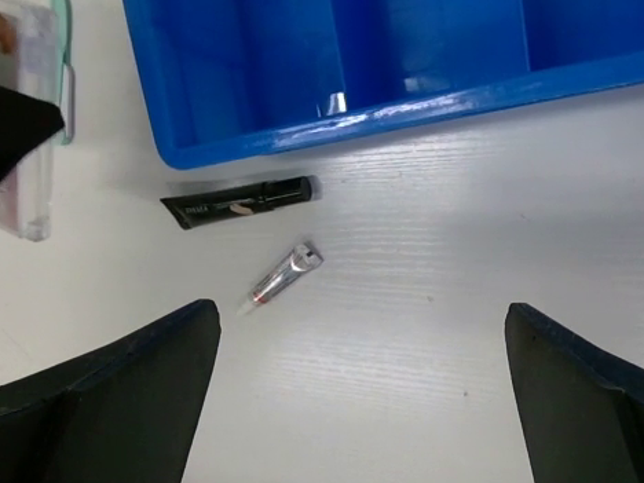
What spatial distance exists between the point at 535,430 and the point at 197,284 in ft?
0.957

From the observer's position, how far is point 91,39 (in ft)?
1.219

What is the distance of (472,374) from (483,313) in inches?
1.55

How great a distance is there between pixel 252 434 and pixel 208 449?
0.041 meters

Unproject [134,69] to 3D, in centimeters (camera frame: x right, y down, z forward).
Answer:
(-12.1, -11.1, 36.4)

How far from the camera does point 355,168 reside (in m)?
0.319

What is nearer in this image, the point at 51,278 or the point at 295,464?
the point at 295,464

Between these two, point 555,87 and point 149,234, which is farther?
point 149,234

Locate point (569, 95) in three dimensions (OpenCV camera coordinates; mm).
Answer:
(93, -55, 195)

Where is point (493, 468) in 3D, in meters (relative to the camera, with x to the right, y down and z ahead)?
(0.105, 0.139, 0.320)

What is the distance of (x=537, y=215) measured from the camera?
0.284m

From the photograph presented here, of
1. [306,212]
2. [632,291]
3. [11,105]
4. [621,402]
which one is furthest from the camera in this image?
[306,212]

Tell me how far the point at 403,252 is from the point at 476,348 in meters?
0.071

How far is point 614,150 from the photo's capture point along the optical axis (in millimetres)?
264

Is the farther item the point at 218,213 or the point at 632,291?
the point at 218,213

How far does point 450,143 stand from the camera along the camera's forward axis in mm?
295

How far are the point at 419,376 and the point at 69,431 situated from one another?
0.267 meters

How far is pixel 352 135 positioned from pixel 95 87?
228 mm

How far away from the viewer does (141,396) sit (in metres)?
0.107

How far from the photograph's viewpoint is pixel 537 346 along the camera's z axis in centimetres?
11.5

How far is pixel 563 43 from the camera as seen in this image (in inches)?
10.25

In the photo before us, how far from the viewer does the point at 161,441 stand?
11.6 cm

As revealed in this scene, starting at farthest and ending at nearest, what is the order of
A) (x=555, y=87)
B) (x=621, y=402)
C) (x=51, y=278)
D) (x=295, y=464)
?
(x=51, y=278), (x=295, y=464), (x=555, y=87), (x=621, y=402)
